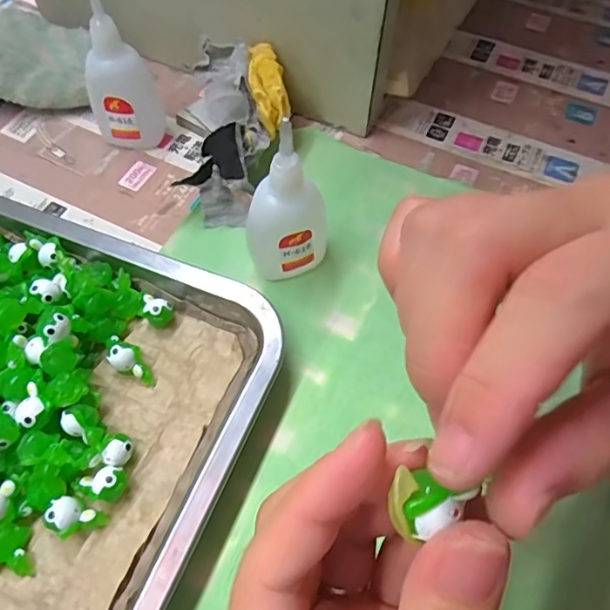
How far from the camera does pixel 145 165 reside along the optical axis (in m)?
0.344

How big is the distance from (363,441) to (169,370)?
17.4 centimetres

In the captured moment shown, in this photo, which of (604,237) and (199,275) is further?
(199,275)

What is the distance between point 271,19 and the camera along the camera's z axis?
323mm

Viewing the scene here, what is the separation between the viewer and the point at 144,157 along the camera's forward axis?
348 mm

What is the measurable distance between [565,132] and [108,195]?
0.307 meters

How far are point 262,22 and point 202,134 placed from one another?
80 mm

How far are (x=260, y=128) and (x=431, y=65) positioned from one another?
0.483ft

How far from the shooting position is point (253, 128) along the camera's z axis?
0.321 m

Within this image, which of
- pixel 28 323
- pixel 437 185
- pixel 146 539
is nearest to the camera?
pixel 146 539

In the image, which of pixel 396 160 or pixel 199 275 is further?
pixel 396 160

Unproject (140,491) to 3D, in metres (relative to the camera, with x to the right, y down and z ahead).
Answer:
(-0.076, 0.086, 0.237)

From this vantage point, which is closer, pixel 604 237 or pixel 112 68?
pixel 604 237

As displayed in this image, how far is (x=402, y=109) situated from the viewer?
371 millimetres

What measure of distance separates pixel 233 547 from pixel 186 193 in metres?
0.211

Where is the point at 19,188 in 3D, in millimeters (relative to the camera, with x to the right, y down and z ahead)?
(-184, -75, 334)

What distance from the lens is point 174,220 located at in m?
0.323

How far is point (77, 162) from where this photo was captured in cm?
34.6

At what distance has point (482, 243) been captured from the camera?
0.107 m

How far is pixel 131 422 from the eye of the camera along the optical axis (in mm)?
253

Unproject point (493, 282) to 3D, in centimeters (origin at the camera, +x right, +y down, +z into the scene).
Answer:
(3.9, -0.5, 10.8)

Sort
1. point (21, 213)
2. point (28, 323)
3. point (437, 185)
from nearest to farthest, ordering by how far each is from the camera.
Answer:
1. point (28, 323)
2. point (21, 213)
3. point (437, 185)

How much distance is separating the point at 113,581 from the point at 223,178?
211 millimetres
